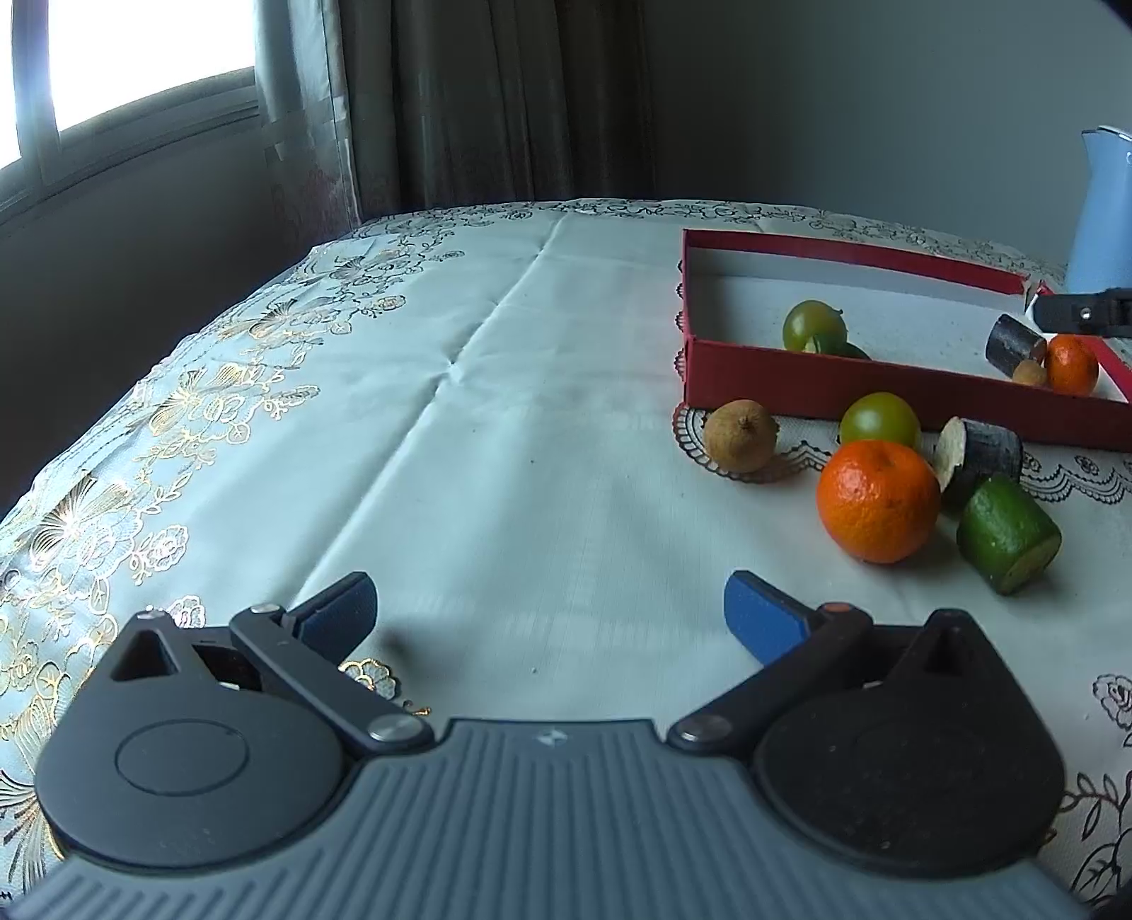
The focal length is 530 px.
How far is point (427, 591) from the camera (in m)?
0.165
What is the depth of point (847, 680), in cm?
7.6
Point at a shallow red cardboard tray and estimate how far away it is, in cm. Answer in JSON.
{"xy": [721, 371], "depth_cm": 21.7}
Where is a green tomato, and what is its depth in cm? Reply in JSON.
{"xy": [878, 417], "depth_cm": 17.5}
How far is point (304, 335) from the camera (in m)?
0.343
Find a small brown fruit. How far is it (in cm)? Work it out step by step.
Position in the image: (741, 432)
Endpoints: (733, 472), (746, 400)
Span in pixels = √((746 − 733)² + (472 − 400)²) = 73 px
True span ≈ 2.7 cm
Depth = focal length × true span ÷ span in pixels = 530 × 2.7 ÷ 73 = 19.6 cm
